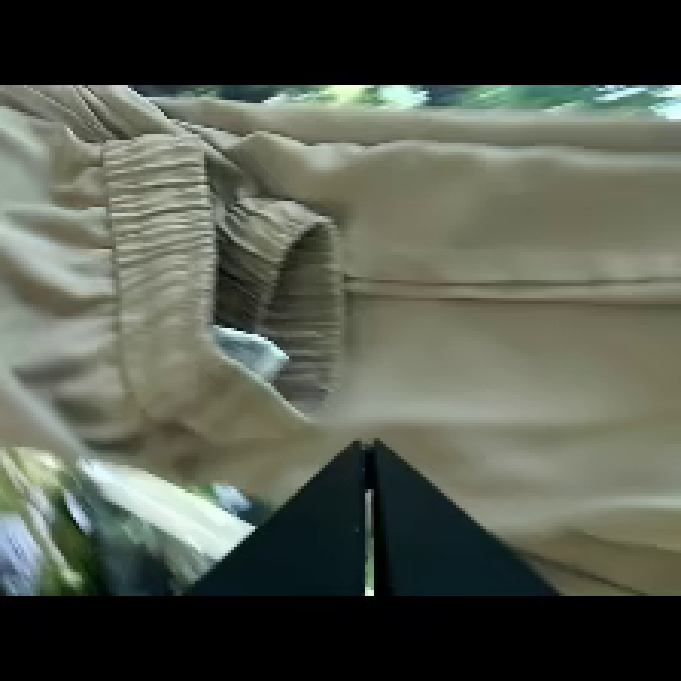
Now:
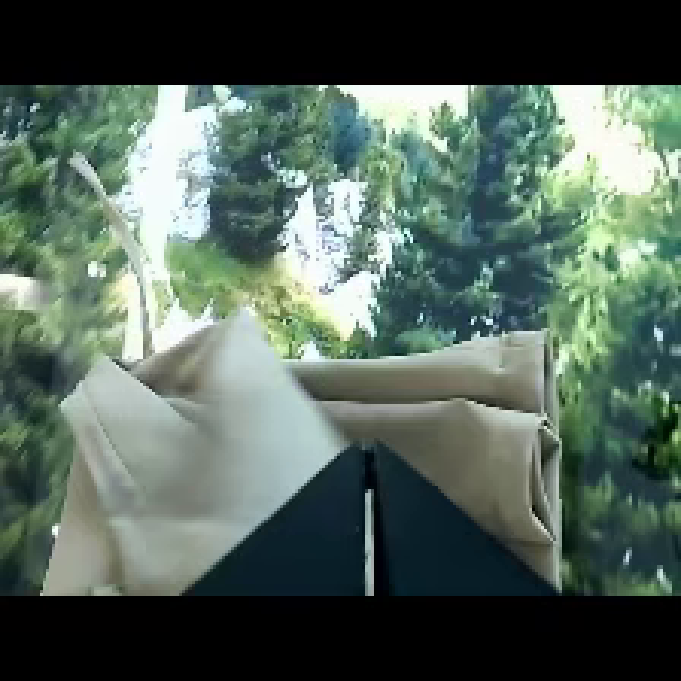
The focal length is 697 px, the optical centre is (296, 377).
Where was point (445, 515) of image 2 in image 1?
on the gripper
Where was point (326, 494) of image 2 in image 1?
on the gripper
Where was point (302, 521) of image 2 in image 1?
on the gripper
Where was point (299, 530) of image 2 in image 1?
on the gripper
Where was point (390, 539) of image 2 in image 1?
on the gripper
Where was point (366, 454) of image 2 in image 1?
on the gripper
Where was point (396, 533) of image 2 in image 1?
on the gripper
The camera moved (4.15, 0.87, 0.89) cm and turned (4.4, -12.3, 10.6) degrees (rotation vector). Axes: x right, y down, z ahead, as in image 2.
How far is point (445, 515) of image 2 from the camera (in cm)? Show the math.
In image 1: it moves with the camera, so can't triangulate
Depth by eye ≈ 12.5 cm
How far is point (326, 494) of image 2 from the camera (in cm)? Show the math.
In image 1: it moves with the camera, so can't triangulate
Depth by eye ≈ 13.3 cm
